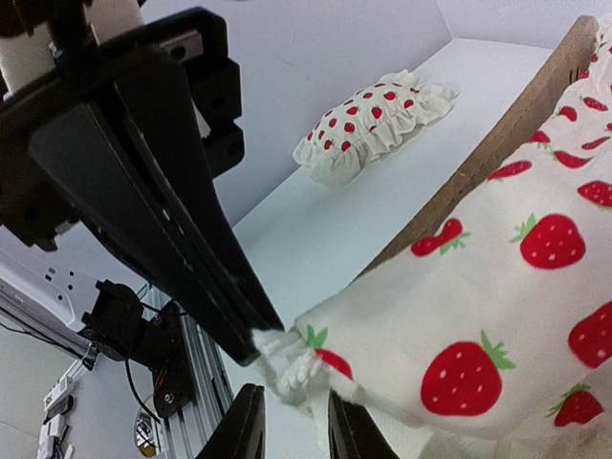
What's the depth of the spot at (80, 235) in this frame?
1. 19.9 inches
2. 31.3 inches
1
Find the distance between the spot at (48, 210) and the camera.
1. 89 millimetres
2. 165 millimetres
1
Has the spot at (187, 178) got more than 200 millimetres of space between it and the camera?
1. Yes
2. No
2
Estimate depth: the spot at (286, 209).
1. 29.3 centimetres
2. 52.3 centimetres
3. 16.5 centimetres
2
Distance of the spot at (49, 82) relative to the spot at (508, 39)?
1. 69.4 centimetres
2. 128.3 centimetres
1
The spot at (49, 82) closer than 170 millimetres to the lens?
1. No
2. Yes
2
